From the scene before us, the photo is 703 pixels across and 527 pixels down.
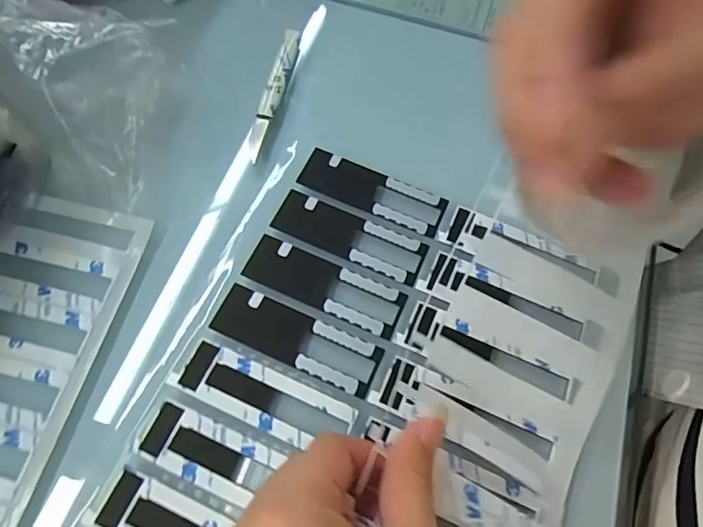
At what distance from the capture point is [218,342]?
250 mm

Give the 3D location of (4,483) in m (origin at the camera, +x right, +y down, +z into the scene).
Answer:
(-0.152, 0.097, 0.219)

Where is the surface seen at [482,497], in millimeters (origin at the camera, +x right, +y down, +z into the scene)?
(55, 99, 211)

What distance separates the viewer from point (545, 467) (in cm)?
23.1

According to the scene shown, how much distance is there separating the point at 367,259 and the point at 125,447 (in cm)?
14.9

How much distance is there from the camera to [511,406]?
24.4cm

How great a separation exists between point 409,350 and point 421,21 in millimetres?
246

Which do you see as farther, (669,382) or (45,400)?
(669,382)

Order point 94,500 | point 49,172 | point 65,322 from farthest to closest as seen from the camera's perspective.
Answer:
point 49,172 → point 65,322 → point 94,500

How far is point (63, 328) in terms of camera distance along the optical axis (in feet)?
0.815

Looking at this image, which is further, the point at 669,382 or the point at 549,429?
the point at 669,382

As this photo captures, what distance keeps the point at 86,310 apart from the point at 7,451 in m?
0.071

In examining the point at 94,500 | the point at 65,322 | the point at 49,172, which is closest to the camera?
the point at 94,500

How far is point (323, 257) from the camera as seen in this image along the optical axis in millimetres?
274

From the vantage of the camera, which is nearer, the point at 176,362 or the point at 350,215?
the point at 176,362

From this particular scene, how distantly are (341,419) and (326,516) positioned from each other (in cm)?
8.5

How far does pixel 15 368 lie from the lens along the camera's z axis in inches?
9.39

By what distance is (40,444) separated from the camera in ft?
0.743

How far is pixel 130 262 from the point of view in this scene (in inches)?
10.54

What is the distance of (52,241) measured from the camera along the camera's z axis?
0.266 meters

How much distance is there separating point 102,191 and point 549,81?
0.251 meters

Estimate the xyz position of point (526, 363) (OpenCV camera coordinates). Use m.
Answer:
(0.088, 0.050, 0.251)

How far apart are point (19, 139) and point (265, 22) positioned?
183mm
